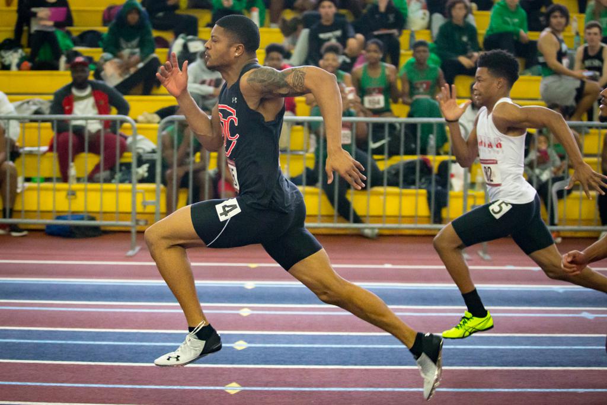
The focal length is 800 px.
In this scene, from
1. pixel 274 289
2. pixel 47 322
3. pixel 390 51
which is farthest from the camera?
pixel 390 51

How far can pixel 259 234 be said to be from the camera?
429 centimetres

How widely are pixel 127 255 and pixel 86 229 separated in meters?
1.34

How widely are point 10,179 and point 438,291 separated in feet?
17.1

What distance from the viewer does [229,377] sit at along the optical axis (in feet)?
16.3

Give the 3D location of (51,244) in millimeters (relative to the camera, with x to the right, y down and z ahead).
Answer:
(-2950, 493, 9352)

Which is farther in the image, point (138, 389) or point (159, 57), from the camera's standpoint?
point (159, 57)

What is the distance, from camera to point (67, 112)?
10312 millimetres

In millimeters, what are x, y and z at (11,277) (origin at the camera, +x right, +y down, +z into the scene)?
(-2835, 725, 7746)

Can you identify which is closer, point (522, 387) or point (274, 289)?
point (522, 387)

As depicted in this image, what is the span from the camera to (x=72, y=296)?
23.1ft

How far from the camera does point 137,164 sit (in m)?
9.90

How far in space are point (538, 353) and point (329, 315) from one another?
1739 millimetres

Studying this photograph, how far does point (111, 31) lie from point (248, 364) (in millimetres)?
7982

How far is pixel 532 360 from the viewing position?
5.44 metres

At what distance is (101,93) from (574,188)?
6297 mm

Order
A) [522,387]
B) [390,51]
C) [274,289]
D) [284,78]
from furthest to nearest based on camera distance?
[390,51], [274,289], [522,387], [284,78]

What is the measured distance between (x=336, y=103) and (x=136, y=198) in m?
6.01

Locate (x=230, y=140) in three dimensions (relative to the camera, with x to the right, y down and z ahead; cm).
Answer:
(-39, -34, 431)

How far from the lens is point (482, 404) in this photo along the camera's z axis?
4.56m

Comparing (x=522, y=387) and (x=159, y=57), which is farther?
(x=159, y=57)

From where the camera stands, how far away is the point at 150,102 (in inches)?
460

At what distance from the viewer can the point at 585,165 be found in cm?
485
